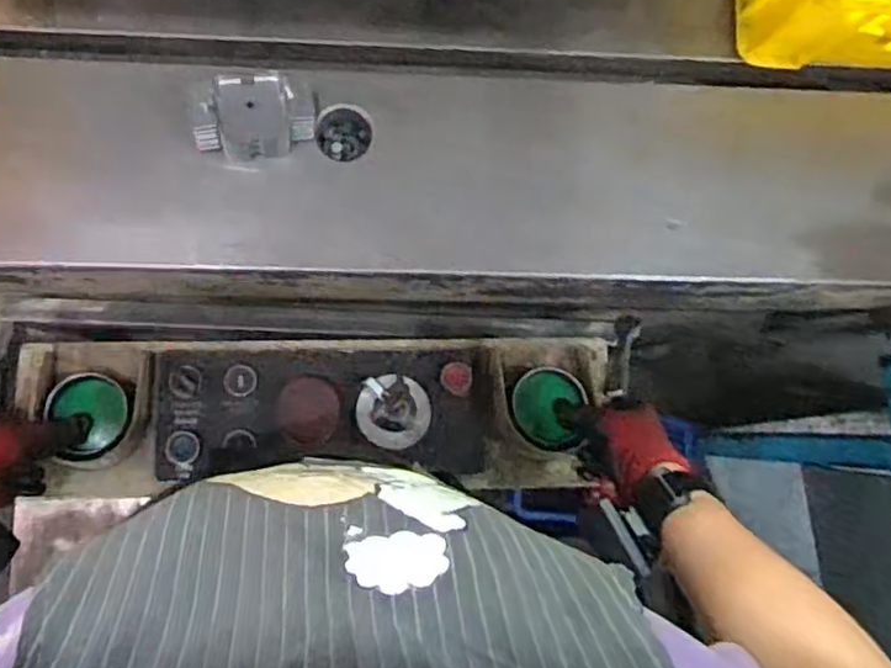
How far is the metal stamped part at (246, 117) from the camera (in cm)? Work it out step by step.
Edges: (191, 117), (316, 117)
Actual size ≈ 9.7 cm
Apparent size = 316 - 191 = 125 px
Focal length ≈ 750 px
Depth = focal length * actual size / apparent size = 750 * 9.7 / 125 = 58.2 cm
